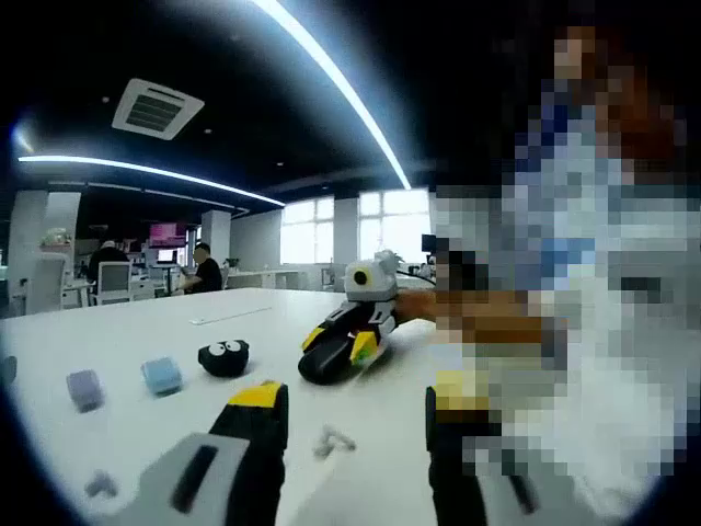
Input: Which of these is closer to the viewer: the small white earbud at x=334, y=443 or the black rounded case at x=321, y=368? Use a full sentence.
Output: In the depth comparison of the small white earbud at x=334, y=443 and the black rounded case at x=321, y=368, the closer one is the small white earbud.
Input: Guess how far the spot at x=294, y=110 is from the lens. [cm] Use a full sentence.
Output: Looking through the camera, the spot at x=294, y=110 is about 205.0 cm away.
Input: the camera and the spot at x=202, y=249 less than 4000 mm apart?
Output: yes
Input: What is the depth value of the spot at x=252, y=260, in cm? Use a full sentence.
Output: The z-distance from the camera to the spot at x=252, y=260 is 580.9 cm.
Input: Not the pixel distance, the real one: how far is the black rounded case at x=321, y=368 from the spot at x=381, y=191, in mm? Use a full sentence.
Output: In the real scene, the black rounded case at x=321, y=368 and the spot at x=381, y=191 are separated by 5019 mm, point to point.
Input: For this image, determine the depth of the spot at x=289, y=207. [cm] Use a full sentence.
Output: The camera is separated from the spot at x=289, y=207 by 553.5 cm.
